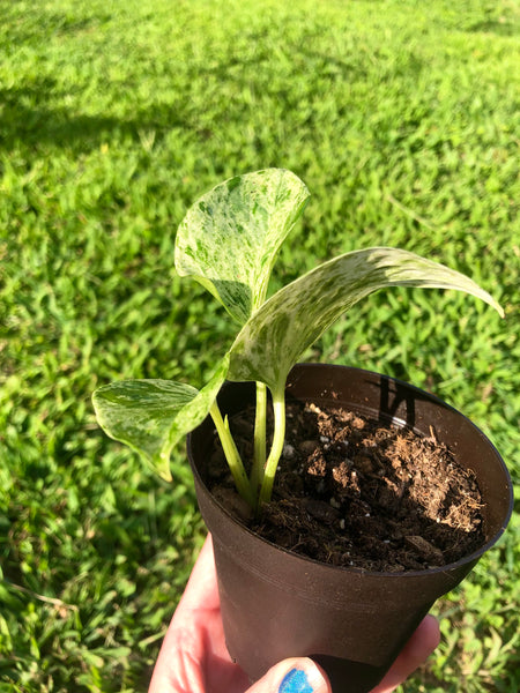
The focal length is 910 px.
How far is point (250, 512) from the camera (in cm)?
32.2
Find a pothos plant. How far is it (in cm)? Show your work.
Pixel: (264, 325)
Endpoints: (146, 460), (305, 186)
Size in pixels = sqrt((305 - 146)^2 + (460 - 186)^2) = 317 px
True size: about 9.8 cm
Depth = focal length * true size / size in pixels = 910 * 9.8 / 317 = 28.1 cm
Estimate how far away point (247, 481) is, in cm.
31.9
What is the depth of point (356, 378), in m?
0.35
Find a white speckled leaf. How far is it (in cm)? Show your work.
Pixel: (328, 304)
Endpoints: (231, 352), (430, 260)
Size in pixels = sqrt((430 - 231)^2 + (352 - 260)^2) = 219 px
True size: about 6.4 cm
Depth = focal length * true size / size in pixels = 910 * 6.4 / 219 = 26.6 cm
